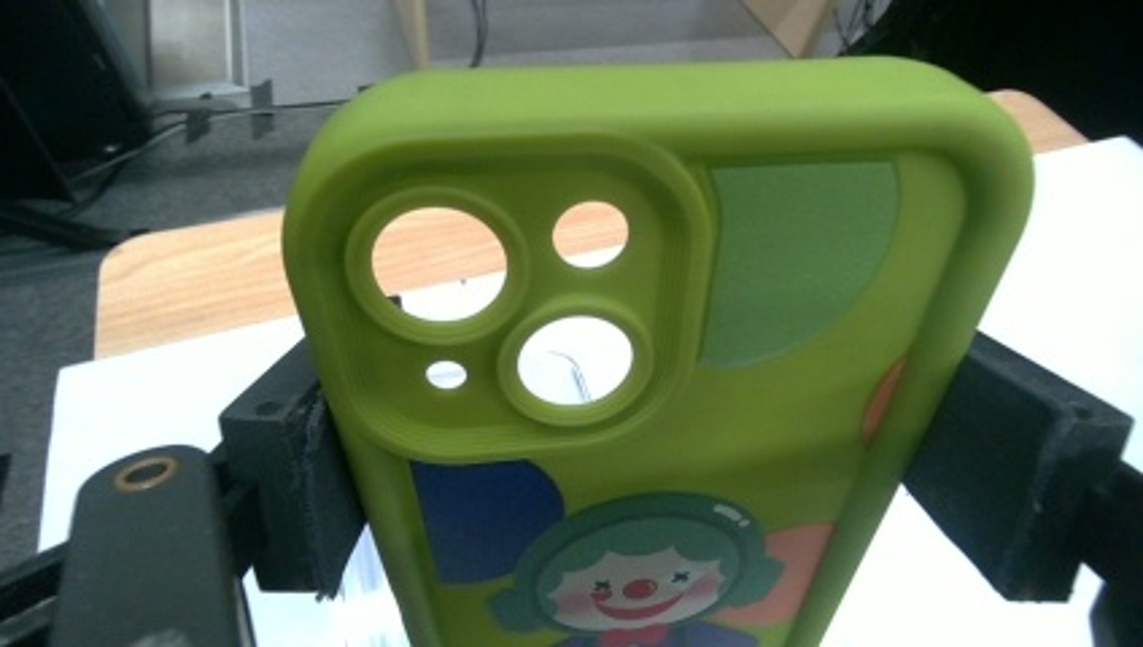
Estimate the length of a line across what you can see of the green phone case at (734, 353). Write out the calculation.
True size ≈ 7.7 cm
Opposite edges: (314, 353), (963, 353)
Size in pixels = 963 - 314 = 649 px
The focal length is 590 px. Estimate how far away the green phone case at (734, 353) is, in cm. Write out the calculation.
Depth = focal length · true size / size in pixels = 590 · 7.7 / 649 = 7.0 cm
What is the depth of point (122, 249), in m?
0.356
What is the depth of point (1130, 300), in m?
0.399
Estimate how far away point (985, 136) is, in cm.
5.7
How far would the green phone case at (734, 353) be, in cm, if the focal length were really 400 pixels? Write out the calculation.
Depth = focal length · true size / size in pixels = 400 · 7.7 / 649 = 4.7 cm
